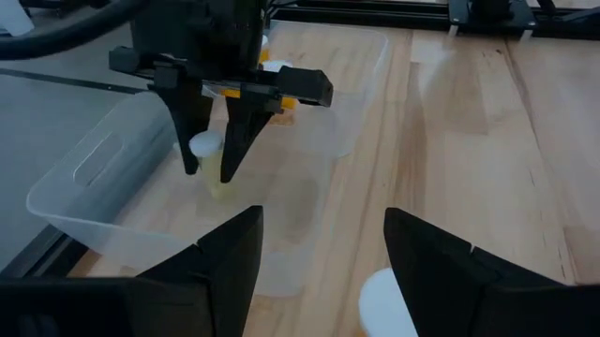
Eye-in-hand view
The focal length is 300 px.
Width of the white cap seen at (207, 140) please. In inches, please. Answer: 1.1 inches.
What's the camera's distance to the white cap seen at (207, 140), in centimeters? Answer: 24.9 centimeters.
